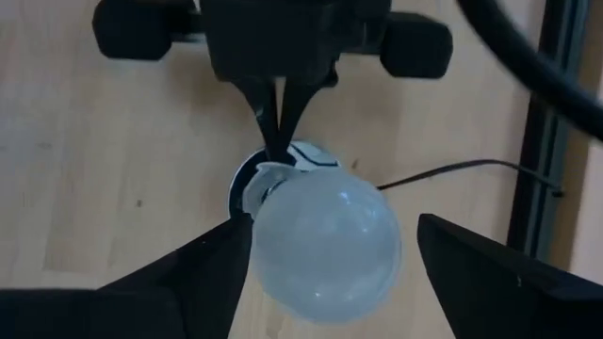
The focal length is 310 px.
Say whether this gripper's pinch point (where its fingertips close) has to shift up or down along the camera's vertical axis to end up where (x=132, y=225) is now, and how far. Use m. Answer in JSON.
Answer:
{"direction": "down", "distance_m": 0.024}

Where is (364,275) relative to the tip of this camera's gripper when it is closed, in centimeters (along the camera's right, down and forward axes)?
(1.2, 2.0, 0.5)

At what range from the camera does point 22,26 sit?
222 millimetres

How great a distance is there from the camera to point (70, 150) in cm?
22.9

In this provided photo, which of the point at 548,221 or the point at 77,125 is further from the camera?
the point at 548,221

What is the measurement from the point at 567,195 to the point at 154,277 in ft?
1.234

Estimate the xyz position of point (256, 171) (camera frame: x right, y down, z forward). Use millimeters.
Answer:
(-38, 1, 247)

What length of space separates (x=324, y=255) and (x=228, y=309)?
0.041 metres

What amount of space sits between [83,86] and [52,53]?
0.102ft

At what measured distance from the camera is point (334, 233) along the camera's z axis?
114 mm

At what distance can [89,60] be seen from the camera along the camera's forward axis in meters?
0.230

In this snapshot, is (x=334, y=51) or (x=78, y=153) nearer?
(x=334, y=51)

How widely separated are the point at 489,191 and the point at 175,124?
28.7cm

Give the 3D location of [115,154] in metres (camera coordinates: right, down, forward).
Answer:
(-0.145, -0.012, 0.234)

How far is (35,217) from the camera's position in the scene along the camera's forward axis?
0.741 feet

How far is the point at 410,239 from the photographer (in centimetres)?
27.8

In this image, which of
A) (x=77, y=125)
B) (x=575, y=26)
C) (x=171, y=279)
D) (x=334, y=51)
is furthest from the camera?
(x=575, y=26)

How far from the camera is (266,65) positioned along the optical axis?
0.124 meters

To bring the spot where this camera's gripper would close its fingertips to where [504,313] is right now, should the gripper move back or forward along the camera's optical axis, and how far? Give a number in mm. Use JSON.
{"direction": "back", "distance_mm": 43}

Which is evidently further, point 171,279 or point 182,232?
point 182,232

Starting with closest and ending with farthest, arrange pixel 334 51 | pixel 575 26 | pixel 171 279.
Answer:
pixel 171 279 < pixel 334 51 < pixel 575 26

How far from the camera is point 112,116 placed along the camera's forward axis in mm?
233

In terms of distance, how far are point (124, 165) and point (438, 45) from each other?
0.761 feet

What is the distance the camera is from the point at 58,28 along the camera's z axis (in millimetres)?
226

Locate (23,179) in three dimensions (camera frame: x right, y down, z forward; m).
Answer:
(-0.207, 0.006, 0.224)

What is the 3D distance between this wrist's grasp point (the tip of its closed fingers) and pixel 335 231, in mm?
7

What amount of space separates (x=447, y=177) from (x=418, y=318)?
0.133m
